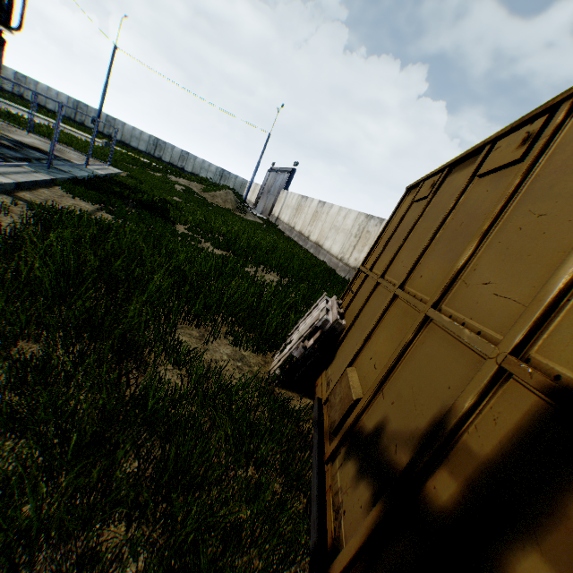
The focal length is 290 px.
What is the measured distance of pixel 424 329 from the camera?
2.07 metres

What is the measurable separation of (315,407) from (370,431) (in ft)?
3.79

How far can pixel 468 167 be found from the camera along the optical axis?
296 centimetres

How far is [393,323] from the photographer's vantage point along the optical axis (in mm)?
2656

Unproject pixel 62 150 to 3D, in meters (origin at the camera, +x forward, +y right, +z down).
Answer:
(14.79, -11.58, -7.00)

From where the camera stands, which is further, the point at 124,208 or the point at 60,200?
the point at 124,208

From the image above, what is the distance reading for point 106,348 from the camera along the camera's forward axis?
9.23ft

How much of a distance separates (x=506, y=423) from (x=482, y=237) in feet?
4.24

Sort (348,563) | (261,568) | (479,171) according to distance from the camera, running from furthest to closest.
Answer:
(479,171) → (261,568) → (348,563)

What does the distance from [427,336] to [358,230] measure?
48.1ft

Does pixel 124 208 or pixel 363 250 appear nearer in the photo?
pixel 124 208

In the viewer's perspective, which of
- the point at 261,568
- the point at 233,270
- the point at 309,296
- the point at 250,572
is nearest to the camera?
the point at 250,572

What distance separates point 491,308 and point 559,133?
127 cm

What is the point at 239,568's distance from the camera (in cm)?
184

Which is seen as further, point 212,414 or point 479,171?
point 212,414

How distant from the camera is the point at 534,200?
1679 mm

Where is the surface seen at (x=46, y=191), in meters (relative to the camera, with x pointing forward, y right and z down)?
(8.06, -6.76, -2.68)

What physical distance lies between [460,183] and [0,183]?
9.19 meters

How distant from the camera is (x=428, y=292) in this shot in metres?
2.33

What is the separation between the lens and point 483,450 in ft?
3.75

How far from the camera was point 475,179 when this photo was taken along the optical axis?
2635mm

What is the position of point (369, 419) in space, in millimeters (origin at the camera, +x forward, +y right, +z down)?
(2135, 617, 991)

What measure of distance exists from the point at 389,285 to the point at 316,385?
1752 millimetres
